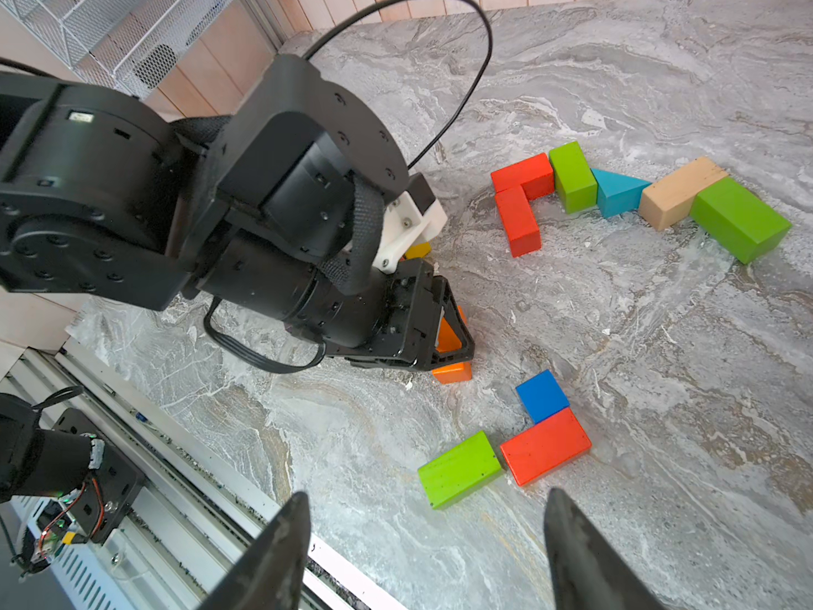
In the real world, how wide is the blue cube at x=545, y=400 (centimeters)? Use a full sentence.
The width across the blue cube at x=545, y=400 works out to 3 cm.
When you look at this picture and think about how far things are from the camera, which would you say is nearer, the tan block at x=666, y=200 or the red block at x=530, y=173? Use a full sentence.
Of the tan block at x=666, y=200 and the red block at x=530, y=173, the shallower in depth is the tan block.
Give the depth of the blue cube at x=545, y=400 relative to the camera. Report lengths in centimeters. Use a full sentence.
The blue cube at x=545, y=400 lies at roughly 28 cm from the camera.
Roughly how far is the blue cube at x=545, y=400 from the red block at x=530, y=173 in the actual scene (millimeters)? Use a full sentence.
The 3D distance between the blue cube at x=545, y=400 and the red block at x=530, y=173 comes to 220 mm.
